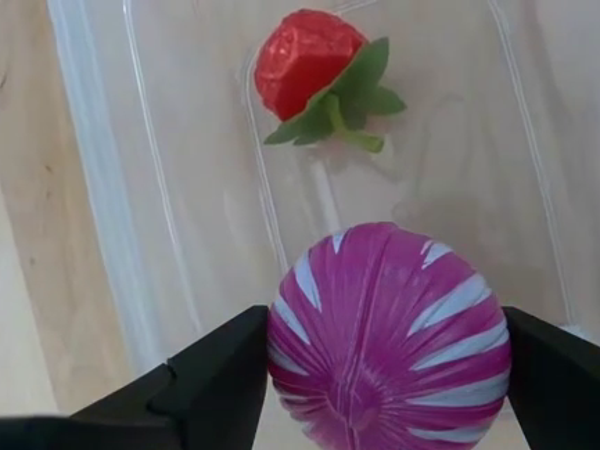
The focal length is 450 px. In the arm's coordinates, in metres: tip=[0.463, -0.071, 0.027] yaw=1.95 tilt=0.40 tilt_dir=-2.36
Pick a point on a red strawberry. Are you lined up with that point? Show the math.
Red strawberry: pixel (311, 67)
Going straight down, the gripper lands at: (390, 331)
Gap right in the picture ~ -0.020 m
Gap up in the picture ~ 0.066 m
Picture right, in the arm's axes = (cos(yaw), sin(yaw)) = (cos(1.95), sin(1.95)) = (-0.370, 0.929)
Picture up, in the arm's axes = (-sin(yaw), cos(yaw)) = (-0.929, -0.370)
Move = gap right * picture right + gap up * picture up = -0.020 * (-0.370, 0.929) + 0.066 * (-0.929, -0.370) = (-0.054, -0.043) m
Target = tip + move = (0.463, -0.071) + (-0.054, -0.043) = (0.409, -0.114) m
Distance to move = sqrt((-0.054)**2 + (-0.043)**2) = 0.069 m
Lined up (within 0.02 m)? 0.069 >= 0.02, so no
